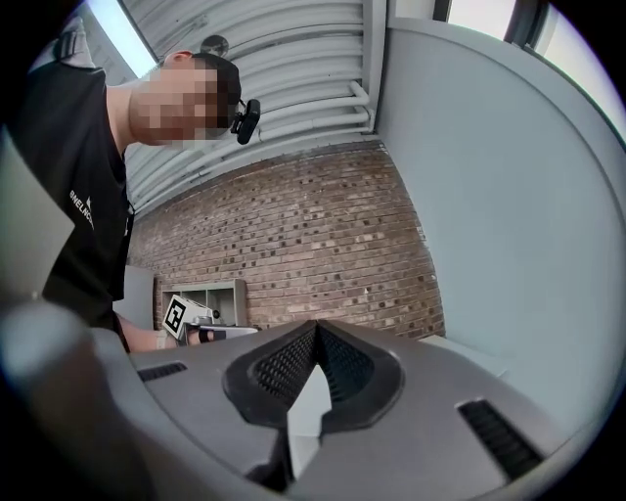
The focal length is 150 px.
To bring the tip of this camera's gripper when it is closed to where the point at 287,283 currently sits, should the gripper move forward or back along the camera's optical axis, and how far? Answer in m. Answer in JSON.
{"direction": "forward", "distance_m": 0.893}

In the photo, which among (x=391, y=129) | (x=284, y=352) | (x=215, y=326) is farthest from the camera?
(x=391, y=129)

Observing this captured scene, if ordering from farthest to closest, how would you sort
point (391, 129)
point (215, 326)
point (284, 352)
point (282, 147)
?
point (282, 147)
point (391, 129)
point (215, 326)
point (284, 352)

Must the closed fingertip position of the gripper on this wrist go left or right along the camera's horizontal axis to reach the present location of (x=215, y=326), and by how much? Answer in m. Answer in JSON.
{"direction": "left", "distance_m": 0.164}

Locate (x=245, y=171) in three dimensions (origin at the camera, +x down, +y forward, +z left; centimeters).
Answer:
(-80.5, 137.4, 74.2)

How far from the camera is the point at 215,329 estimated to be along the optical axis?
201mm

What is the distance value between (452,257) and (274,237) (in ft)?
3.96

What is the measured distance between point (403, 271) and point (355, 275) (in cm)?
33.1

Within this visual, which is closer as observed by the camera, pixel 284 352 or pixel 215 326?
pixel 284 352

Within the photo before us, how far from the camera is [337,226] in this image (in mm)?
1058

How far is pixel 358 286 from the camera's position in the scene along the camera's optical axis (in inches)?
36.57

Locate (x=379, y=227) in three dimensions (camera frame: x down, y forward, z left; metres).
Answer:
(-0.149, 1.013, -0.449)

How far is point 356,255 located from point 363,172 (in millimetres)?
734

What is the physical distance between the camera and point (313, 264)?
1009 millimetres

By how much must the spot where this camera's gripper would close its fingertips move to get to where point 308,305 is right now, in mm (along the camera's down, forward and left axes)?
(328, 834, 45)

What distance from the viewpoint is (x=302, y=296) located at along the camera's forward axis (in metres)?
0.96

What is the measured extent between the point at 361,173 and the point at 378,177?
0.14m

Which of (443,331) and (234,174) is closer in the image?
(443,331)

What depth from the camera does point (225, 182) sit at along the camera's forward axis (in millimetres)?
1383

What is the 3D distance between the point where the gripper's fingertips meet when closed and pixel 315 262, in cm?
90.6

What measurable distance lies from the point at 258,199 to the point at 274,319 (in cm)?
100.0

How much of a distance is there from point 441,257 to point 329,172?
108.8 cm

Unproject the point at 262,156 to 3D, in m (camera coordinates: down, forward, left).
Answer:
(-0.978, 1.375, 0.571)

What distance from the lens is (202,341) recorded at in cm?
19.3

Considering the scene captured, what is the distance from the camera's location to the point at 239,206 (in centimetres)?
124.9

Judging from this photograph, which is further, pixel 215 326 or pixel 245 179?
pixel 245 179

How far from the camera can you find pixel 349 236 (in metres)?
1.03
